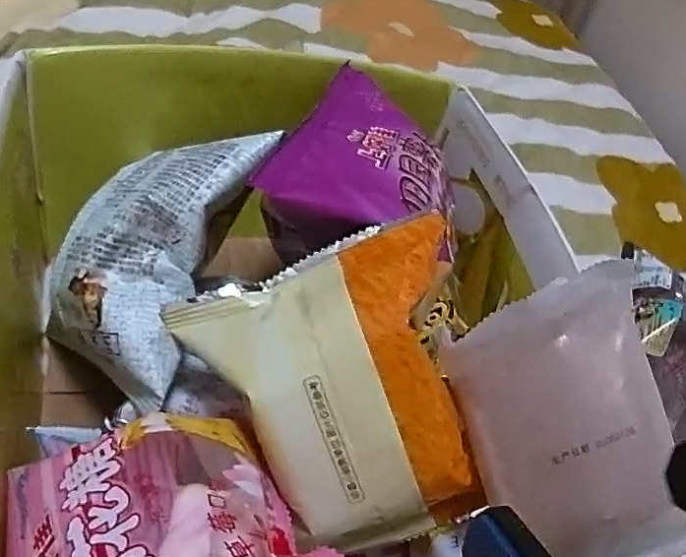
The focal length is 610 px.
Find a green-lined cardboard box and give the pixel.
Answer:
(6, 286)

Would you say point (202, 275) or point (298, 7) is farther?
point (298, 7)

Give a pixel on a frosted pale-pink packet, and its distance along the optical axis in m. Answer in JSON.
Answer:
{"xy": [572, 434], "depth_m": 0.155}

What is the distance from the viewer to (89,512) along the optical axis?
12.0cm

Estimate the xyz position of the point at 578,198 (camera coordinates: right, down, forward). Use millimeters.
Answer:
(311, -108, 750)

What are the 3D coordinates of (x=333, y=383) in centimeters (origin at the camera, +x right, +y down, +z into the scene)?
(-0.2, 2.9, 16.7)

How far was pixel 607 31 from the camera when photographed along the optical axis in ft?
3.823

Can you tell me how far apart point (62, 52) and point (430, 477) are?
0.712 ft

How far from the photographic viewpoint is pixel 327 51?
0.800m

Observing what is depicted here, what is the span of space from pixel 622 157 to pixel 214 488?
0.887 metres

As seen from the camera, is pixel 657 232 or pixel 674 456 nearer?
pixel 674 456

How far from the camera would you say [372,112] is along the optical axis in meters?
0.236

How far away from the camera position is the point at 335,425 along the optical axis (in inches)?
6.50

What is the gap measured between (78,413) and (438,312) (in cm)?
16.2

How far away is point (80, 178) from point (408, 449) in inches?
7.83

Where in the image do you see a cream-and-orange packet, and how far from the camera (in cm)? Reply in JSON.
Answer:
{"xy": [350, 385], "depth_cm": 16.7}

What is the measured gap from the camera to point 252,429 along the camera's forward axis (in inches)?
6.85

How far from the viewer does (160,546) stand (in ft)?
0.356

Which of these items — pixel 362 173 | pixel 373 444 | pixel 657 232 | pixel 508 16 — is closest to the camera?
pixel 373 444

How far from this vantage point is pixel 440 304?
183mm
